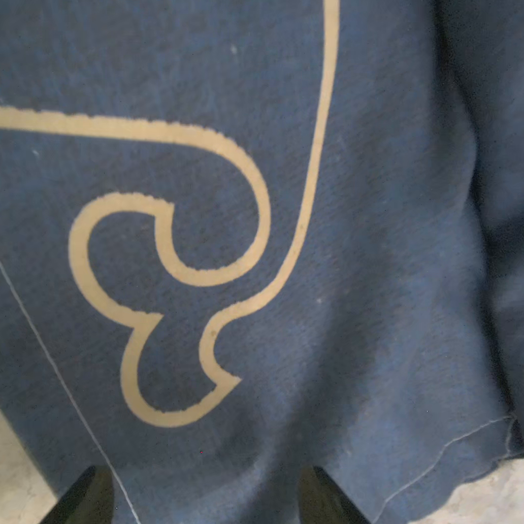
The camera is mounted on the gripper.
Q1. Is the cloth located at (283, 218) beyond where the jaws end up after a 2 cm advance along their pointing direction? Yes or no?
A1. yes

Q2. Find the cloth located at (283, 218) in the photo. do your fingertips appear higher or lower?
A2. lower

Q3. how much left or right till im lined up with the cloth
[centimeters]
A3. right by 2.1

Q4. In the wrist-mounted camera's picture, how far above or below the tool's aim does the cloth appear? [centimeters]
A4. up by 5.6

